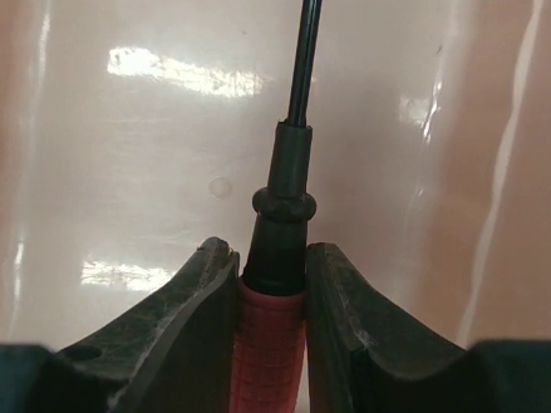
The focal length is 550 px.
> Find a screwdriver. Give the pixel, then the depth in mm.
269,374, 132 millimetres
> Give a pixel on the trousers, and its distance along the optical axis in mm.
not in frame
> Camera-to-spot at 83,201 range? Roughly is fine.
about 210 millimetres
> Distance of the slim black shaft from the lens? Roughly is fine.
about 122 millimetres
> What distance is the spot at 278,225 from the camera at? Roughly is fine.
about 127 millimetres
